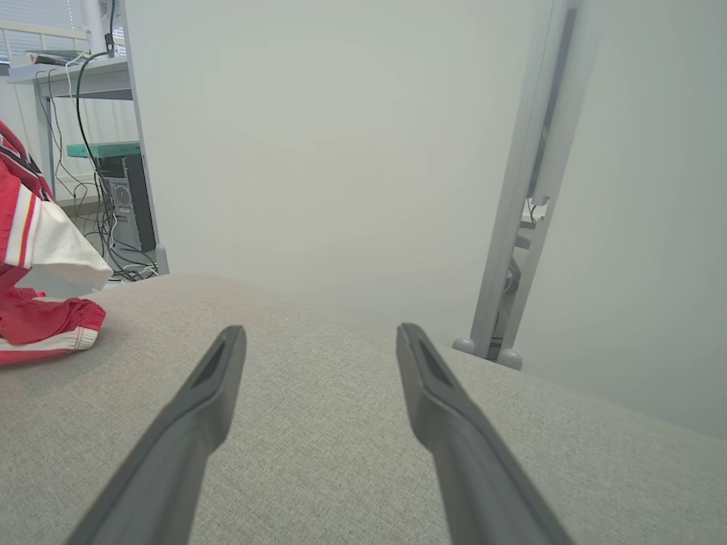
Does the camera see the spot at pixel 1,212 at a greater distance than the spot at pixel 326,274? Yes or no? No.
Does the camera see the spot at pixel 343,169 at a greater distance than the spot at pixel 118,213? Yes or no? No.
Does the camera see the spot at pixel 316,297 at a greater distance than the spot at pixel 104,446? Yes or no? Yes.
